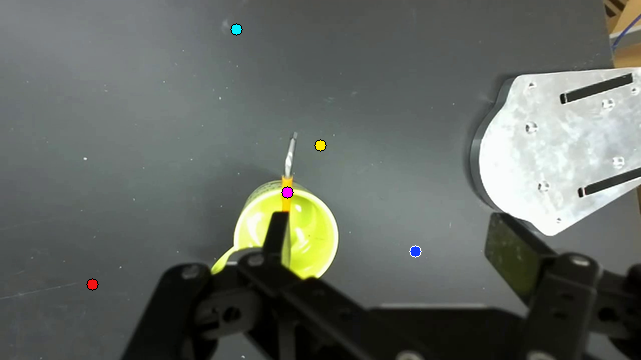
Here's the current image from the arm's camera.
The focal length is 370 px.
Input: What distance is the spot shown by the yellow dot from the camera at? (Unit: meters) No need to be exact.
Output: 0.40 m.
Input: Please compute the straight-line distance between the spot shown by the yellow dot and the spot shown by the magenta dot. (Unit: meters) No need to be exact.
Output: 0.12 m.
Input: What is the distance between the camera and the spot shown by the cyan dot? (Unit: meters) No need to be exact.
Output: 0.37 m.
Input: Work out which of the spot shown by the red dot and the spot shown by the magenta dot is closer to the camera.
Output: The spot shown by the magenta dot.
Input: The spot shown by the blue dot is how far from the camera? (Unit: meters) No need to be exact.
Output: 0.43 m.
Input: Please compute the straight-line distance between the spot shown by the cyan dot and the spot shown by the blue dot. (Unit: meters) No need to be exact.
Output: 0.31 m.
